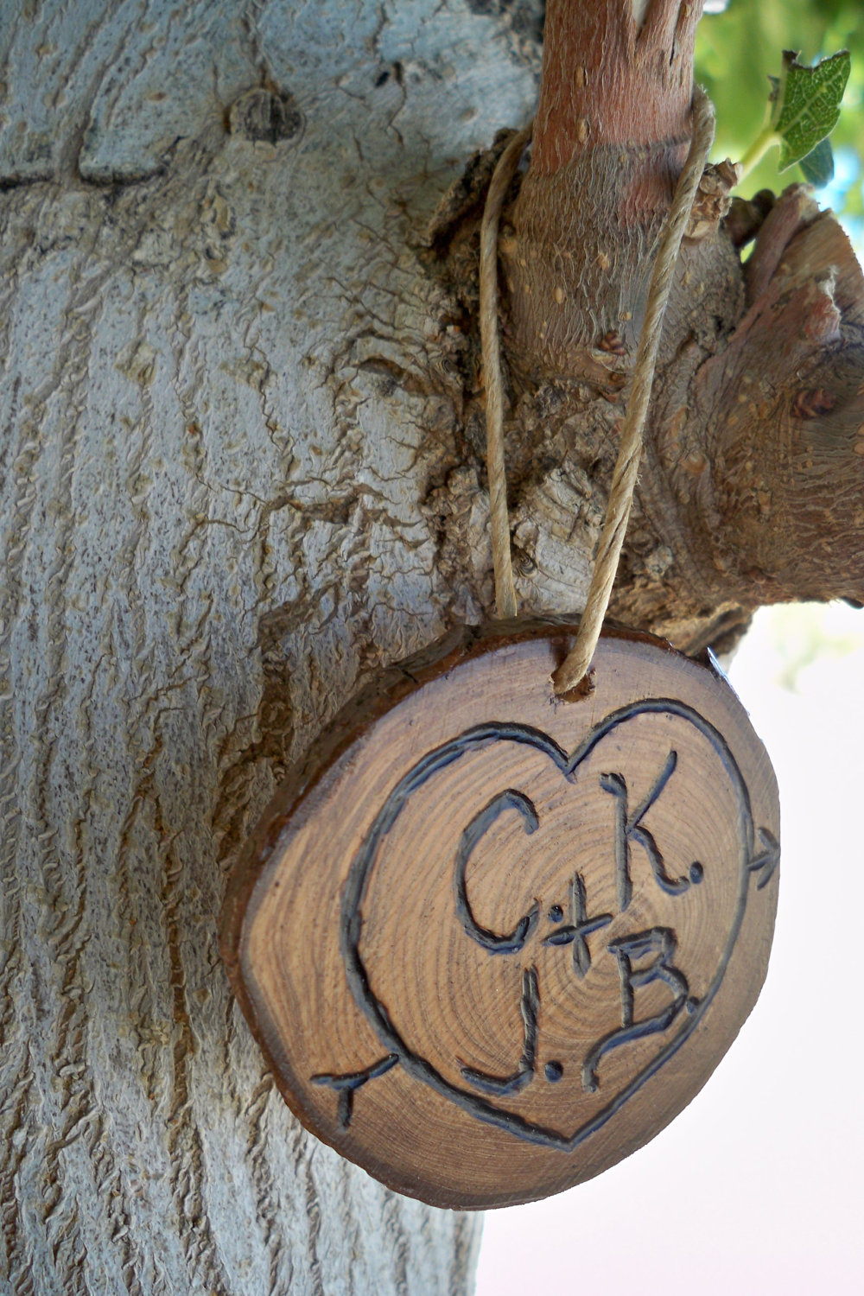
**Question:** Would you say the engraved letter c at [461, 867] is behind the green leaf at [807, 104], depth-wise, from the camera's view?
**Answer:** No.

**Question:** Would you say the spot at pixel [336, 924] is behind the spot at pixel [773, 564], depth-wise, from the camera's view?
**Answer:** No.

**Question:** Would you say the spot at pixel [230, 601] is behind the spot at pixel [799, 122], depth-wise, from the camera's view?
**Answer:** No.

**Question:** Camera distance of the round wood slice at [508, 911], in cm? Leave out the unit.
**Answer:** 20.5

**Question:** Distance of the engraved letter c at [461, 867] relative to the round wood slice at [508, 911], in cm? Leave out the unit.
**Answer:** 1.1

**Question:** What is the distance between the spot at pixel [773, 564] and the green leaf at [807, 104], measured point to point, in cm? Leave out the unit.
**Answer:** 8.7

